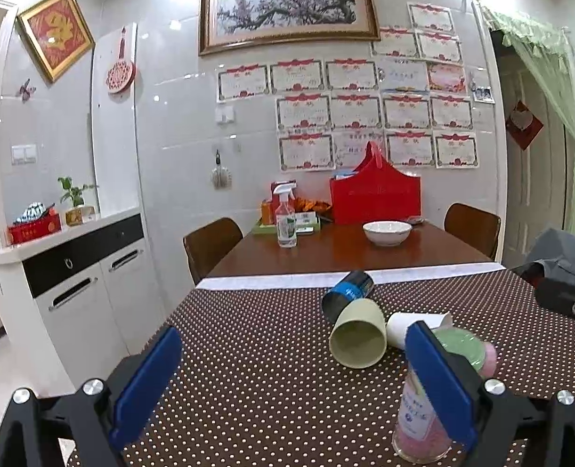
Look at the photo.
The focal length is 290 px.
[request] From where this photo was taken, how far away is the point at [93, 222]? Roughly is fine.
[reply] Somewhere near 1.1 m.
[request] Depth-wise, the point at [373, 220] or the point at [167, 217]: which comes first?
[reply] The point at [373, 220] is the nearer one.
[request] Say the depth of the point at [455, 170]. Roughly is fine.
[reply] Its depth is about 1.4 m.
[request] What's the depth to the point at [467, 157]? Roughly is fine.
[reply] It's about 1.4 m away.
[request] Compare the point at [117, 253] with the point at [410, 452]: which one is closer to the camera?
[reply] Looks like the point at [410, 452].
